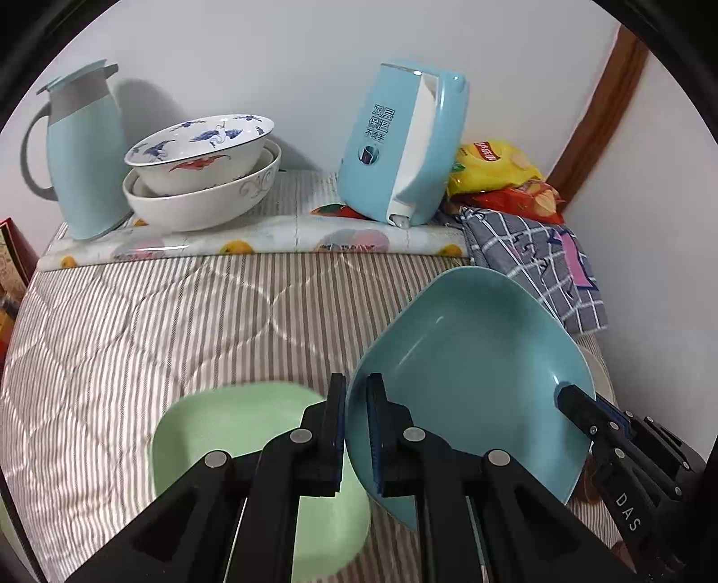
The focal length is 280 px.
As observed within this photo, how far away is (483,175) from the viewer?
0.343 meters

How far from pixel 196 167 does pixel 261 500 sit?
0.846 ft

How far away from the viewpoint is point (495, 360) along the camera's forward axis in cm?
14.8

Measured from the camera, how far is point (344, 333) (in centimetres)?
25.3

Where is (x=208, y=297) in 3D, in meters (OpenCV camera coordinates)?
(-0.142, -0.014, 0.241)

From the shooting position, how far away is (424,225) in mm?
335

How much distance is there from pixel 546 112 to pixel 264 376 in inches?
25.07

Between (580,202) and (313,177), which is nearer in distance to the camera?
(313,177)

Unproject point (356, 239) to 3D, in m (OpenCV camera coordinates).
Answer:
(0.002, -0.077, 0.287)

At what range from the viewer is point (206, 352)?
0.213 m

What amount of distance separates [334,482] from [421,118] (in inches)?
11.20

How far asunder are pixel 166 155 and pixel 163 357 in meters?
0.263

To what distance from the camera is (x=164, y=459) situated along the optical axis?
13.7 cm

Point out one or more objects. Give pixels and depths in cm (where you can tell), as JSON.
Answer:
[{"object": "teal square plate", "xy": [471, 372], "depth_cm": 14.3}, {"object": "light green square plate", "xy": [234, 426], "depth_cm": 17.8}, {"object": "light blue jug", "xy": [85, 153]}, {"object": "blue kettle", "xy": [404, 144], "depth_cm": 24.5}, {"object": "fruit-print mat", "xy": [251, 238], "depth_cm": 26.1}]

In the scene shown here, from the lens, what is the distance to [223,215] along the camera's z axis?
0.242 meters

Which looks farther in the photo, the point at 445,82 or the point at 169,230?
the point at 169,230

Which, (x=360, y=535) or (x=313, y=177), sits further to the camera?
(x=313, y=177)

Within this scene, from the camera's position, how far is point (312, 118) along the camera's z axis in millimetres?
328
